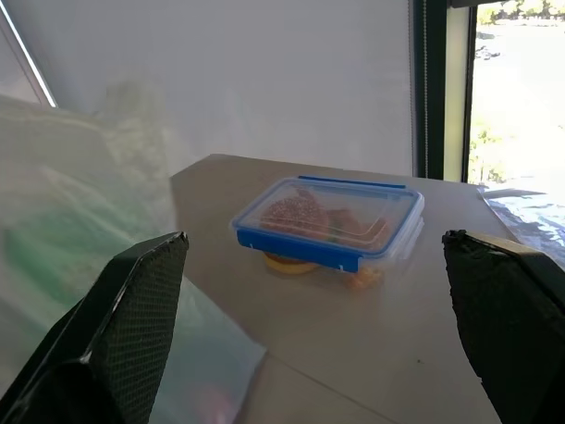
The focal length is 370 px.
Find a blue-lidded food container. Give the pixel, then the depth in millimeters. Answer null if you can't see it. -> column 329, row 222, 390 mm
